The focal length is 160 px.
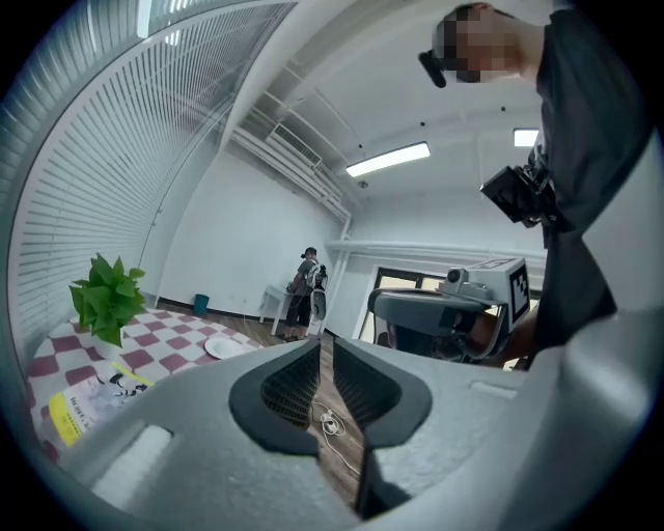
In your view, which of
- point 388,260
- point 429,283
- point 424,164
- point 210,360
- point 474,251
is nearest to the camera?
point 210,360

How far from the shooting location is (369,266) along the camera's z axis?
333.6 cm

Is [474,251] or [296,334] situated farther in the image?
[296,334]

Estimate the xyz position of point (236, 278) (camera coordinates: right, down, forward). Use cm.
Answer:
(-157.7, 23.5, 241.9)

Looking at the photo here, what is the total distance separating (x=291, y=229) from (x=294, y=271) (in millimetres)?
858

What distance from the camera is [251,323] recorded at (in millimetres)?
2531

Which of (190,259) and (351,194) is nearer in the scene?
(190,259)

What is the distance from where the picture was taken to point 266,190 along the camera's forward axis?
8.532 ft

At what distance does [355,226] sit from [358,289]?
153.4cm

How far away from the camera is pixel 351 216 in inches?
137.37

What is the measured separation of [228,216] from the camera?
7.262 feet

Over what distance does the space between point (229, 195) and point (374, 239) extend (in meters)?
2.892

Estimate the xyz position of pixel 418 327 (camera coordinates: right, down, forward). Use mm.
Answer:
(70, 49, 108)

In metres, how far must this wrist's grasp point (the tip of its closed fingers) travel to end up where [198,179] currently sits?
2.535

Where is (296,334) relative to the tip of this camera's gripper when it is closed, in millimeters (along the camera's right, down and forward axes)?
(-597, 1207, 2530)

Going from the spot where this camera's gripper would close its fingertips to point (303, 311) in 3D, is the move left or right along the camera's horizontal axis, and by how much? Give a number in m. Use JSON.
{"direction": "left", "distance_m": 0.456}

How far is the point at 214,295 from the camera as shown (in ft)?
7.186

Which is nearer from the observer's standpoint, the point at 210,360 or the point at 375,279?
the point at 210,360

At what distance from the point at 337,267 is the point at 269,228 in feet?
5.786

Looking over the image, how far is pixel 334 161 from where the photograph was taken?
2710 mm

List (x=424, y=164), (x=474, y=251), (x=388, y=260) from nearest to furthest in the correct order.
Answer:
1. (x=474, y=251)
2. (x=424, y=164)
3. (x=388, y=260)

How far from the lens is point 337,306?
3.526 metres

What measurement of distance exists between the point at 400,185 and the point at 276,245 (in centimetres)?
275.2

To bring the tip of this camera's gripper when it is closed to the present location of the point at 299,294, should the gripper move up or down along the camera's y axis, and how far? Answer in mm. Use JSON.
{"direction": "down", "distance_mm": 429}

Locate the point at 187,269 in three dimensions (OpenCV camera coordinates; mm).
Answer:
(-2104, 66, 1849)

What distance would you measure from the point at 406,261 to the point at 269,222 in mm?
2732

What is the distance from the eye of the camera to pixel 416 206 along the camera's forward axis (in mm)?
2841
